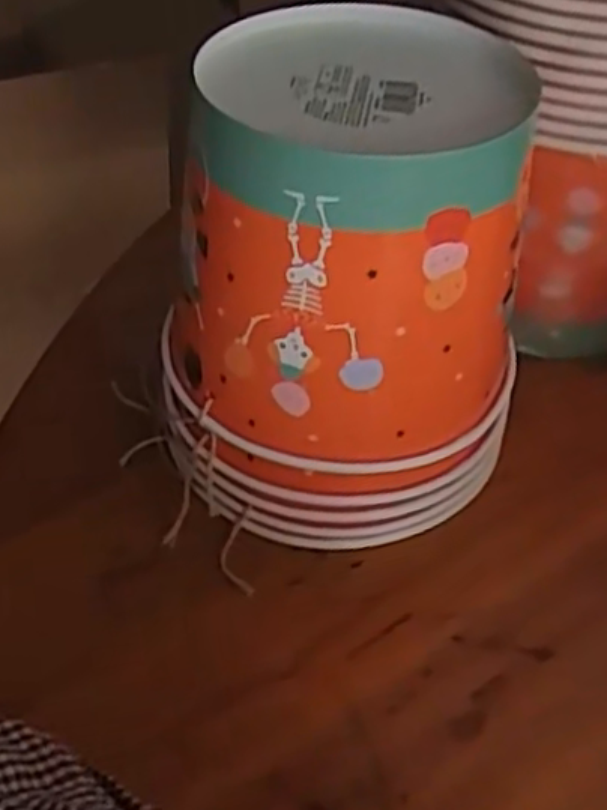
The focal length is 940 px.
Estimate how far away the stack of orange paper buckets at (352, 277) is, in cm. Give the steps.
Edge pixels: (373, 4), (324, 550)
Real span ≈ 23.7 cm
Span in pixels = √((373 − 324)² + (550 − 4)²) = 548 px
Distance = focal length × real span ÷ span in pixels = 940 × 23.7 ÷ 548 = 40.7 cm
